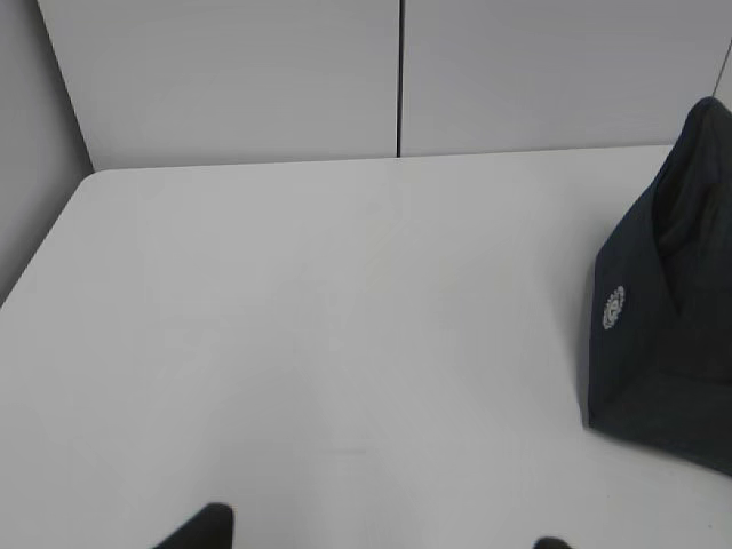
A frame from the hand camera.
Question: I want to know how far the lunch bag at pixel 669,310 is from the camera. (in centimeters) Number only.
Answer: 31

Question: quick q: the point at 132,111 under 50 cm from the cam? Reply YES or NO.
Answer: NO

Question: How far is the point at 264,276 to the lunch bag at pixel 669,310 in centimeters? Number only.
Answer: 31

Question: How far from the camera would you say the point at 265,386 is in centimeters? Number only.
Answer: 40

Question: How far are the point at 132,111 and the point at 331,476 from each other in centimeters? Number only.
Answer: 46

Question: How long would a straight line from the point at 578,53 to the point at 554,221 be in centimeters? Number only.
Answer: 20

